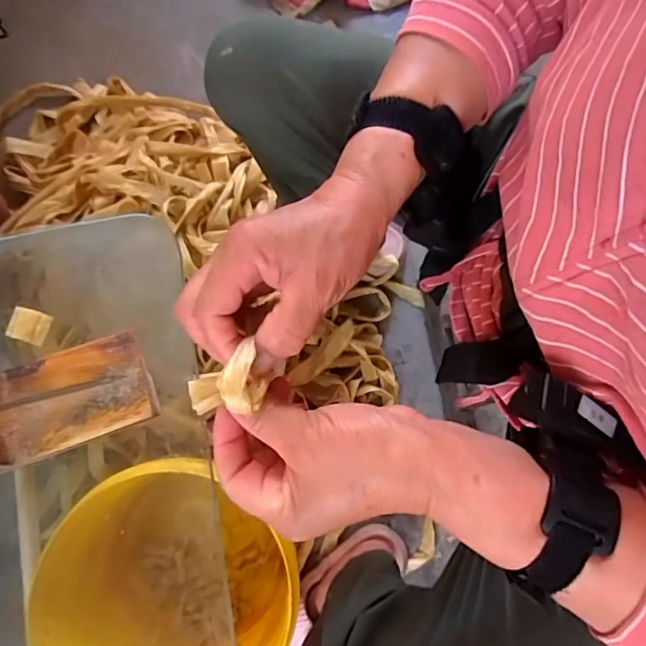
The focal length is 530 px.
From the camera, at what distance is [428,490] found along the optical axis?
0.26 metres

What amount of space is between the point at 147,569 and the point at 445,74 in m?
0.70

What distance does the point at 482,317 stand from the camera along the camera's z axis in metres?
0.39

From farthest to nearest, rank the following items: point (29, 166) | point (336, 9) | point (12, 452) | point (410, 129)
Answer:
point (336, 9)
point (29, 166)
point (12, 452)
point (410, 129)

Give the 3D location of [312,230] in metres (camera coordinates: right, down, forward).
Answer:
(-0.005, -0.046, 0.261)

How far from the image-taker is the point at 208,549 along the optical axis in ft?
2.50

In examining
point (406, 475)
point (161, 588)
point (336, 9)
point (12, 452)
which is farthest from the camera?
point (336, 9)

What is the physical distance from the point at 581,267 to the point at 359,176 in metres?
0.12

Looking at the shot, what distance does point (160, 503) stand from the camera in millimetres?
756

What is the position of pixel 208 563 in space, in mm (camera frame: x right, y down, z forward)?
(-157, 328, 750)

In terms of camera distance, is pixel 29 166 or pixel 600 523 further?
pixel 29 166

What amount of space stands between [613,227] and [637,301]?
37 mm

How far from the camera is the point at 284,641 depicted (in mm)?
550

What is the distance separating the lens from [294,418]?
268 mm

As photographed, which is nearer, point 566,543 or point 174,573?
point 566,543

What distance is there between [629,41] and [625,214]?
72 millimetres

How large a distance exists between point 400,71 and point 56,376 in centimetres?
29.1

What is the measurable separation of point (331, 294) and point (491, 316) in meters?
0.16

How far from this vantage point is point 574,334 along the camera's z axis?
11.57 inches

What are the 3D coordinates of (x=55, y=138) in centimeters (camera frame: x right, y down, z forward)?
(-45.5, -31.5, 89.6)

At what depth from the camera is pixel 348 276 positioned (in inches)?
10.68

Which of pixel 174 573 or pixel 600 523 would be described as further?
pixel 174 573

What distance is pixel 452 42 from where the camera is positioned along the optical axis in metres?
0.29
